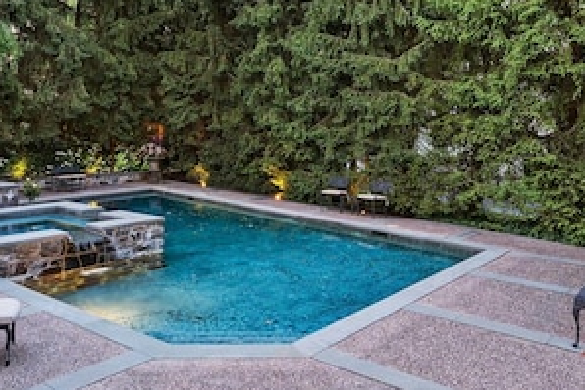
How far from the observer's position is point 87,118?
640 inches

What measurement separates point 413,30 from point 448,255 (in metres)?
5.30

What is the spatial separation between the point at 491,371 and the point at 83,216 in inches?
314

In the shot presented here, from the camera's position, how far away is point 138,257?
9.52 metres

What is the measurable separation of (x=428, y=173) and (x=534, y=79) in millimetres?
2871

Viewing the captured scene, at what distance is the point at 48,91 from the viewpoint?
49.1ft

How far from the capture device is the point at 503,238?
35.4 feet

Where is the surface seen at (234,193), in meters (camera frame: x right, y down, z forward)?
(-1.62, -0.11, 15.53)

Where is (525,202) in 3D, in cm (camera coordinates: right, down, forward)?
(420, 7, 1091)

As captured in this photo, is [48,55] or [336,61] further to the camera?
[48,55]

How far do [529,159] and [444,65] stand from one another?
2770 mm

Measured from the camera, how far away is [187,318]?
7.32 metres

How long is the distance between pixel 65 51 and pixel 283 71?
6163mm

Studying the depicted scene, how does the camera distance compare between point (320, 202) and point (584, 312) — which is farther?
point (320, 202)

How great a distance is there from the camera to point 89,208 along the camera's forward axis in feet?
35.4

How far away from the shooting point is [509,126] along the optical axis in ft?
35.4

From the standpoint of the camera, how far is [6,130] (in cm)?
1490

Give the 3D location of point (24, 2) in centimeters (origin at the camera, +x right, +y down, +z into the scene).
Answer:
(-746, -534, 1465)

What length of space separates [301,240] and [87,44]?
8890mm

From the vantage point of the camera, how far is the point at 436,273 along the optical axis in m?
9.01

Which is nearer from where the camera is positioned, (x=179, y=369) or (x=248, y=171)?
(x=179, y=369)

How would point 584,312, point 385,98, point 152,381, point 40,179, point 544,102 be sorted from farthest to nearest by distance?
point 40,179 → point 385,98 → point 544,102 → point 584,312 → point 152,381

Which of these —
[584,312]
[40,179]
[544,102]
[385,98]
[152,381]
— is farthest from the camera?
[40,179]
